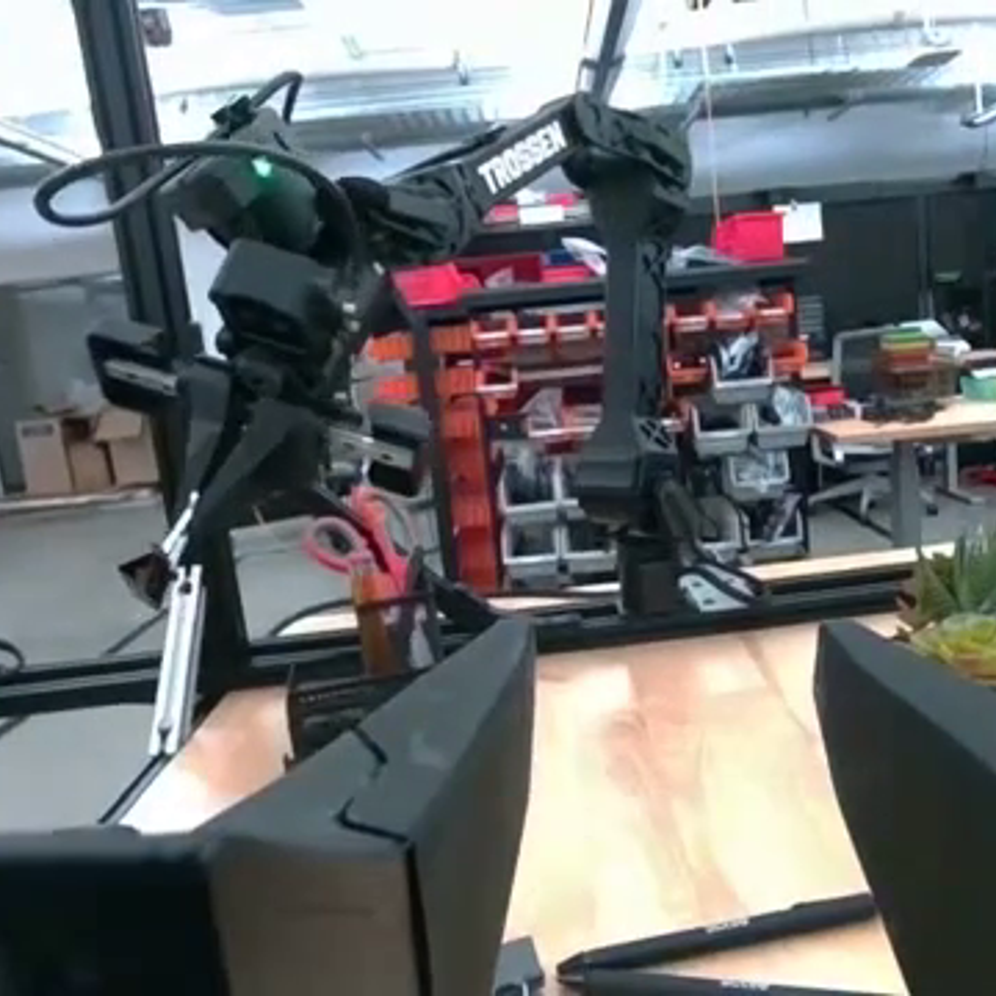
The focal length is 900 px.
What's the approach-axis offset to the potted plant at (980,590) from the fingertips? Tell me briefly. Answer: 0.360 m from the fingertips.
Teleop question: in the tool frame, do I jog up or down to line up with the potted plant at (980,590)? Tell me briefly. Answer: Move down.
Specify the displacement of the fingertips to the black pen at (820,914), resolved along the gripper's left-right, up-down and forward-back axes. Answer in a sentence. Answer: Travel 0.087 m to the right, 0.240 m down and 0.197 m forward.
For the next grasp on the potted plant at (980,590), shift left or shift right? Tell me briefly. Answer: Right, I think.
